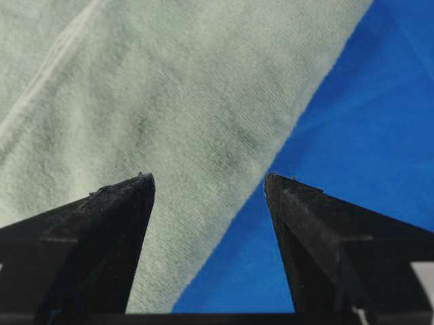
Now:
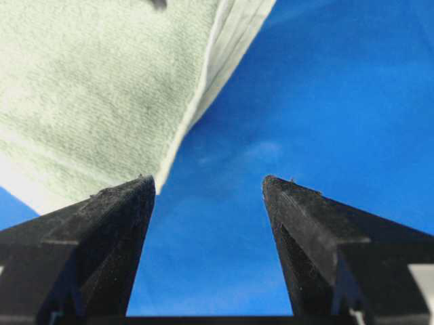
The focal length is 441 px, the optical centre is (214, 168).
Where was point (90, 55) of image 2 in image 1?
hidden
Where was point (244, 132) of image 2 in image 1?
hidden
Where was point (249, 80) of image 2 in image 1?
hidden
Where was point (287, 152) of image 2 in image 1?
hidden
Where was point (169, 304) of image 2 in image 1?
out of view
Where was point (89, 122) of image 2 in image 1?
hidden
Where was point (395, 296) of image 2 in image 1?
on the gripper
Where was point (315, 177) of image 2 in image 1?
hidden
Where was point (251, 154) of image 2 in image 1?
hidden
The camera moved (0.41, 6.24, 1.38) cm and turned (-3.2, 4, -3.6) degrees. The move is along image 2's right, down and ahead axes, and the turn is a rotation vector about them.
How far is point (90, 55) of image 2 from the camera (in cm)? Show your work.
Match in image 1: hidden, so can't triangulate
Estimated depth ~ 30.3 cm
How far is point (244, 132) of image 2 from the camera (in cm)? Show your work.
Match in image 1: hidden, so can't triangulate
Estimated depth ~ 33.8 cm
